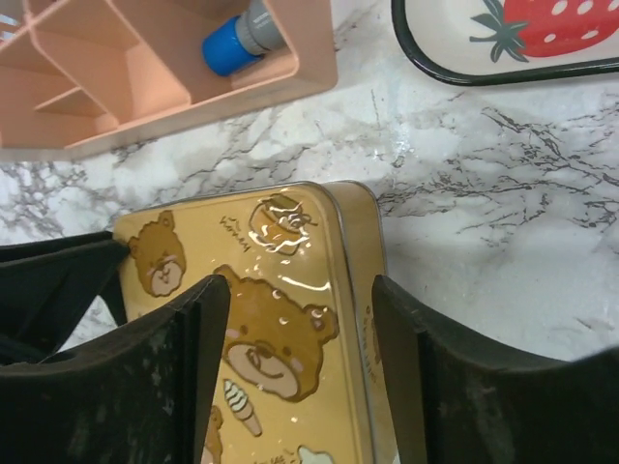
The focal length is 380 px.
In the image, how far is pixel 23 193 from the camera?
46.9 cm

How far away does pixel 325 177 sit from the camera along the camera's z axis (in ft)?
0.791

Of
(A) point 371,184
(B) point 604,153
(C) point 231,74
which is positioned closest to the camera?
(B) point 604,153

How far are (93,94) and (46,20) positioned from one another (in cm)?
4.8

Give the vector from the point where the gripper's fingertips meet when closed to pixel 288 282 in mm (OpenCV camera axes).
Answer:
(-6, 5, 43)

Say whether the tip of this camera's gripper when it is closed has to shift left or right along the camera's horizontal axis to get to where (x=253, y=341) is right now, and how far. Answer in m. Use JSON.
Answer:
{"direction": "left", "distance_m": 0.027}

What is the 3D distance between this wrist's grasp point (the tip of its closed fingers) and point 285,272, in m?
0.043

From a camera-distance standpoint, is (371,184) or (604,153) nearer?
(604,153)

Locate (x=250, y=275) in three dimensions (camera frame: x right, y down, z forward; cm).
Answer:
(-3.4, 2.2, 20.5)

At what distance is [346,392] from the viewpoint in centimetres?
18.5

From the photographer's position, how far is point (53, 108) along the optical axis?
0.298 metres

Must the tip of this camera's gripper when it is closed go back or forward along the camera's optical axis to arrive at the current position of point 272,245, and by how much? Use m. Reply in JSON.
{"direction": "forward", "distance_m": 0.044}

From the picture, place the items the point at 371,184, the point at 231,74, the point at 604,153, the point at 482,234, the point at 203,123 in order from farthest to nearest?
the point at 203,123 > the point at 231,74 > the point at 371,184 > the point at 482,234 > the point at 604,153

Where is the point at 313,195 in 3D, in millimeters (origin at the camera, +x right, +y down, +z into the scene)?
(1, -18, 179)

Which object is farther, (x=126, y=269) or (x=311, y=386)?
(x=126, y=269)

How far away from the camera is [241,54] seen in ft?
0.759

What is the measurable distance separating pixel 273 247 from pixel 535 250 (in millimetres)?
130

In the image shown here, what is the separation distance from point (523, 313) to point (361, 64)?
0.532 feet

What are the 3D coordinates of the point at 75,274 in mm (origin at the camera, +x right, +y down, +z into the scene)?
(-153, 25, 243)

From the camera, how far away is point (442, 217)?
207 mm

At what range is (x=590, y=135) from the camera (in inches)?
6.58

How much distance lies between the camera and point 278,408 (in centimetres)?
21.3

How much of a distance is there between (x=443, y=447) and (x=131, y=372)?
0.199 feet

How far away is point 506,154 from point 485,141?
0.039 feet

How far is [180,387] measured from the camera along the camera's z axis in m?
0.098

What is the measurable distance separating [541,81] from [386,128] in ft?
0.253

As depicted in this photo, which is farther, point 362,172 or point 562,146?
point 362,172
